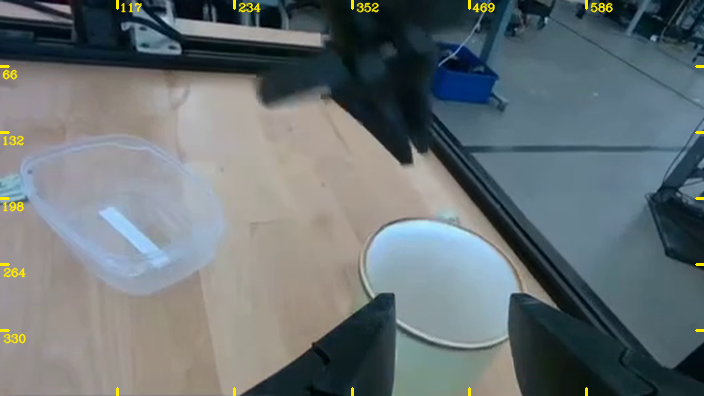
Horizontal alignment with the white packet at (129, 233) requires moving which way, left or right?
left

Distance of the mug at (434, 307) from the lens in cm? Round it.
22

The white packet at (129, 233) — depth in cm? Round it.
34

